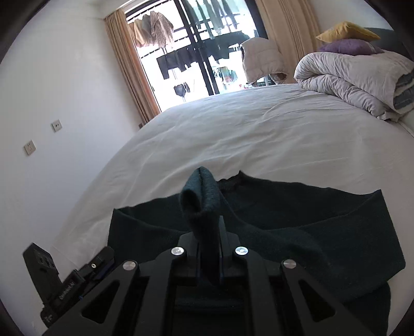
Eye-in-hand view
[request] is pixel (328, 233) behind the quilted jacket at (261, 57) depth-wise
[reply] no
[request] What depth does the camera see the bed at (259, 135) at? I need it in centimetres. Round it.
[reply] approximately 45 cm
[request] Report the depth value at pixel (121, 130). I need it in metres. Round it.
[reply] approximately 1.80 m
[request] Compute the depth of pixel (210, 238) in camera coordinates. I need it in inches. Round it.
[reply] approximately 3 in
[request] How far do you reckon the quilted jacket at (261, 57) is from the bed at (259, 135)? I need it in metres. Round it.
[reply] approximately 1.80 m
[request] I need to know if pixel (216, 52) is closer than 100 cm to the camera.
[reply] no
